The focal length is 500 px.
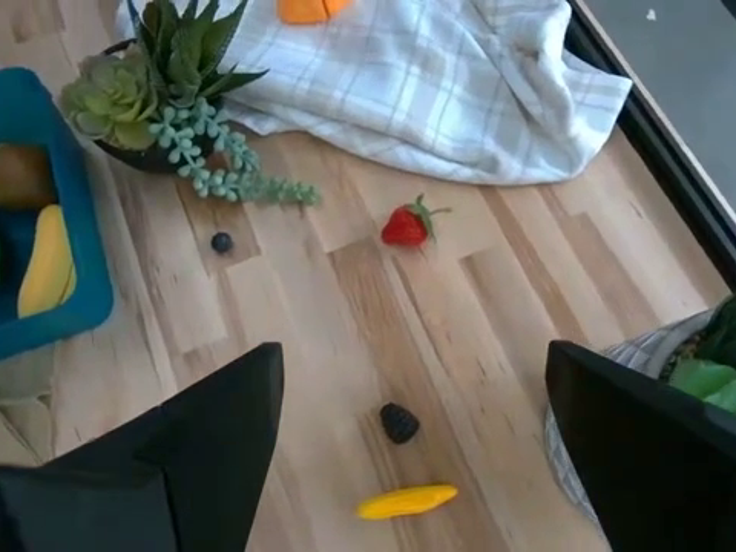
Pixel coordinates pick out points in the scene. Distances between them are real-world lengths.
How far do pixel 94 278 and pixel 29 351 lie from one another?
0.264 feet

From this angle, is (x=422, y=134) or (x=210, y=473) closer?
(x=210, y=473)

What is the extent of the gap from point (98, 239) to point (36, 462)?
15.7 cm

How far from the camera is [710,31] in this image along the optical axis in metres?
1.595

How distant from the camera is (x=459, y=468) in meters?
0.335

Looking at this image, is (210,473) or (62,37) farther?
(62,37)

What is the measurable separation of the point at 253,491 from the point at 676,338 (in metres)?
0.227

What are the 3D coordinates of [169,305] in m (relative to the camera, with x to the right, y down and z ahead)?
(-0.145, 0.022, 0.366)

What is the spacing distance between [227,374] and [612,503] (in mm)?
68

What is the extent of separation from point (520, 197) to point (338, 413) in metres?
0.222

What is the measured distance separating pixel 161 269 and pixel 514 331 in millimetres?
267

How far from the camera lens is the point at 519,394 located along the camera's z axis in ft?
1.152

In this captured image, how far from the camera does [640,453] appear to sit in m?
0.073

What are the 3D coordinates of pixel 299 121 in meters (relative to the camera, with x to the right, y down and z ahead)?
(-0.054, -0.123, 0.398)

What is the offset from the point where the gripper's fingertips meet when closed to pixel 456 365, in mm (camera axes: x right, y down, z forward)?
(51, 45, 248)

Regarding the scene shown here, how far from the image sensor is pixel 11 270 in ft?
1.204

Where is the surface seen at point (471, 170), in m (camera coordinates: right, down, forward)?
(0.083, -0.084, 0.396)

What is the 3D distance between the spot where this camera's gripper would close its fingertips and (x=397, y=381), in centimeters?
25.0

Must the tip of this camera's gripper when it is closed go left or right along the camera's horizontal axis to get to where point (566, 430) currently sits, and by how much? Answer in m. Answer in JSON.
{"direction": "right", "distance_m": 0.026}

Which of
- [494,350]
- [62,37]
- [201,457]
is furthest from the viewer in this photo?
[62,37]

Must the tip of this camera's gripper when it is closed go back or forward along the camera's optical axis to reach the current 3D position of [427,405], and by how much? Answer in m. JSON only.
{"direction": "forward", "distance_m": 0.239}

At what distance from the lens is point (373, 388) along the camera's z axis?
35.1cm

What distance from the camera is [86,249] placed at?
337mm

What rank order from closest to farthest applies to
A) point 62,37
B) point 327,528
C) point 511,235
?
point 327,528 → point 511,235 → point 62,37

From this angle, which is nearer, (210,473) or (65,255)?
(210,473)

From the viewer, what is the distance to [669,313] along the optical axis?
37.2 cm

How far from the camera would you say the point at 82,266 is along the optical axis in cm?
31.4
